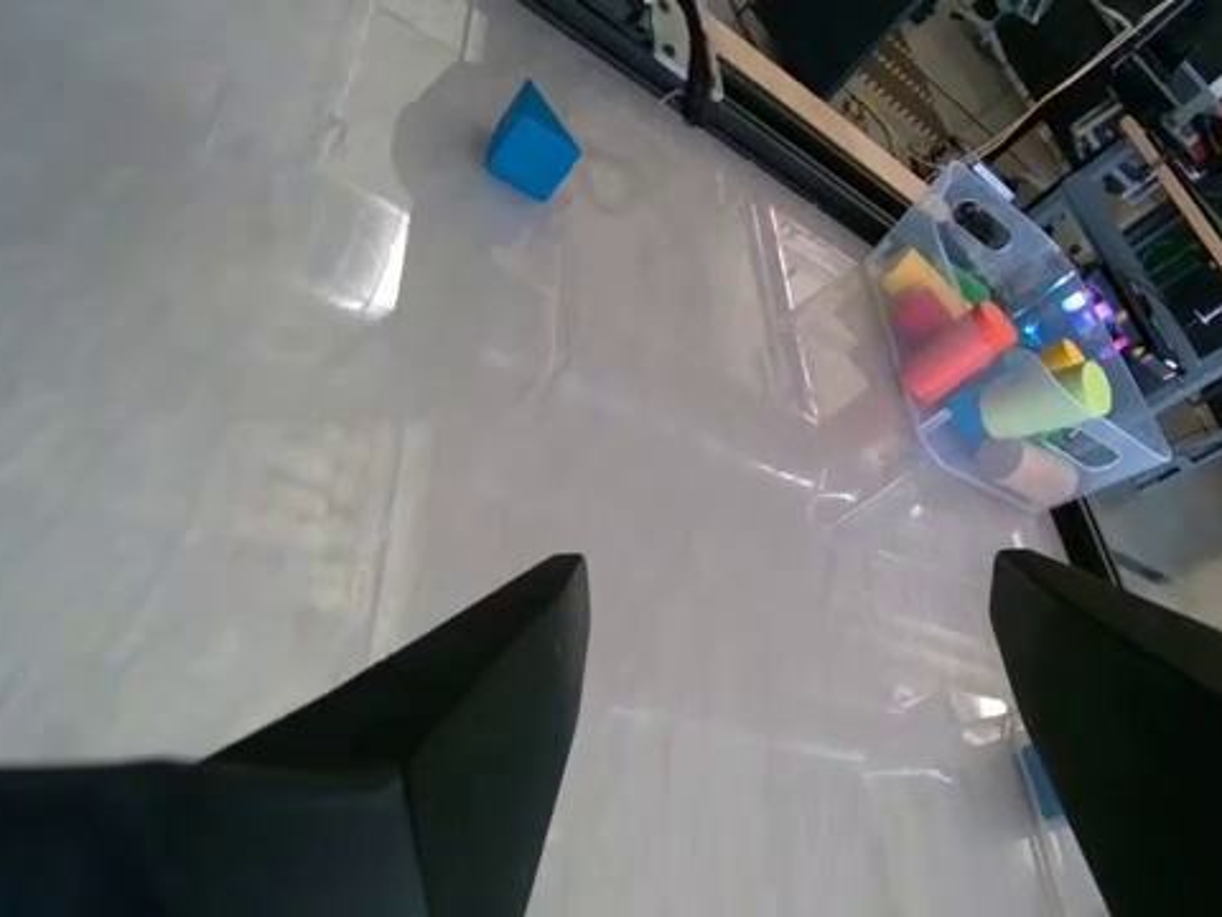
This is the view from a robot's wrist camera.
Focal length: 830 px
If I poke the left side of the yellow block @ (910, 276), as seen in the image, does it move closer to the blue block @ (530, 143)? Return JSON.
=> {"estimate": "no"}
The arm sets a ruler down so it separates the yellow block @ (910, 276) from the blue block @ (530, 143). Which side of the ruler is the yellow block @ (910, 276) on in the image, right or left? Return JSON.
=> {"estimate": "right"}
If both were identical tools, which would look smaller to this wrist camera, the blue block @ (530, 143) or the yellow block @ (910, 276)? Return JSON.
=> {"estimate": "the yellow block"}
